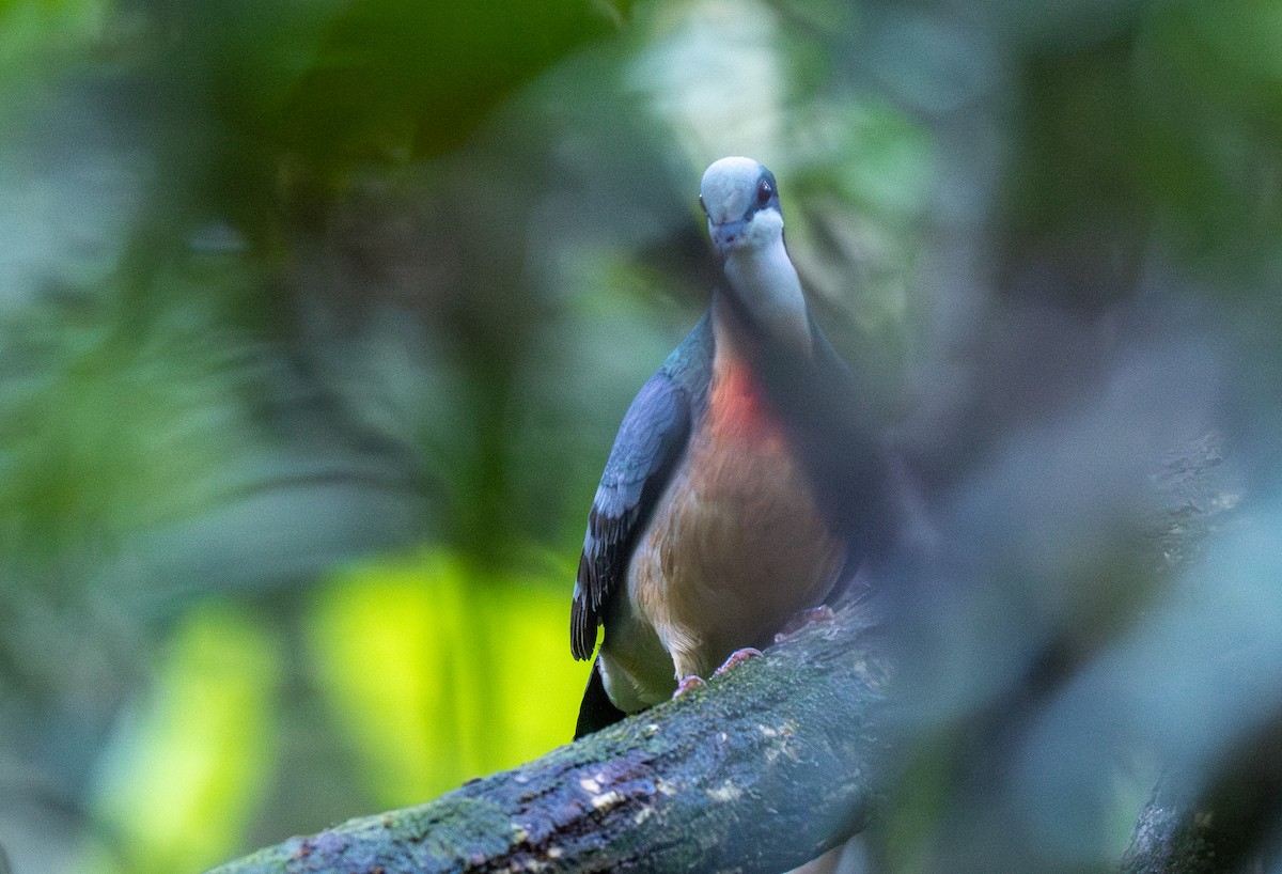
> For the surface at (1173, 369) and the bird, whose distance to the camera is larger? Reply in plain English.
Of the surface at (1173, 369) and the bird, the more remote from the camera is the bird.
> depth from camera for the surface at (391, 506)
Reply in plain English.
Relative to the camera, the surface at (391, 506) sits at a depth of 60.3 cm.
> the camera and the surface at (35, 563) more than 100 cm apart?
Nope.
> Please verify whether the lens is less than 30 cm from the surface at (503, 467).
Nope.
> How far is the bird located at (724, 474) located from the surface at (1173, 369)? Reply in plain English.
The straight-line distance between the bird located at (724, 474) and the surface at (1173, 369) is 27.1 cm.
